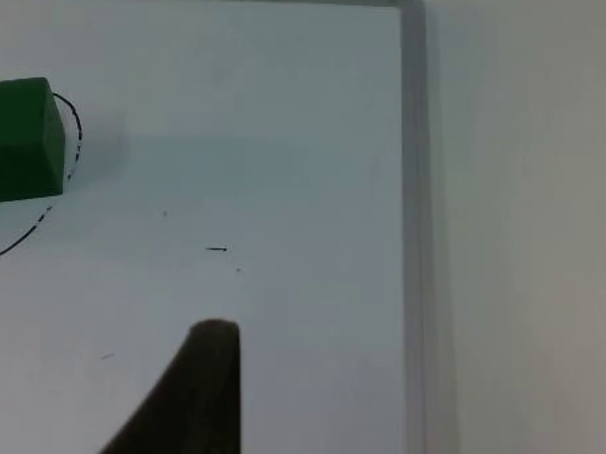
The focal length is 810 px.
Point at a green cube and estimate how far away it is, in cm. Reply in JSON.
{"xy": [7, 140], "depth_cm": 43.6}
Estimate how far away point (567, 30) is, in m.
0.557
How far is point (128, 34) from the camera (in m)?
0.565
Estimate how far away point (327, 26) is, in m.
0.563
